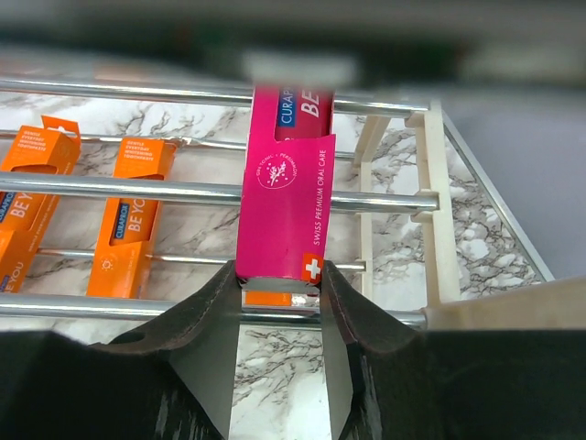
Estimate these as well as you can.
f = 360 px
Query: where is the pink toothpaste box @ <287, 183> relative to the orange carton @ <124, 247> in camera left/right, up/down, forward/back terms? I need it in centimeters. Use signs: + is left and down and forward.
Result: (-14, -3, -15)
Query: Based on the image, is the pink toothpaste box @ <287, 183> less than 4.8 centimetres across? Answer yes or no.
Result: yes
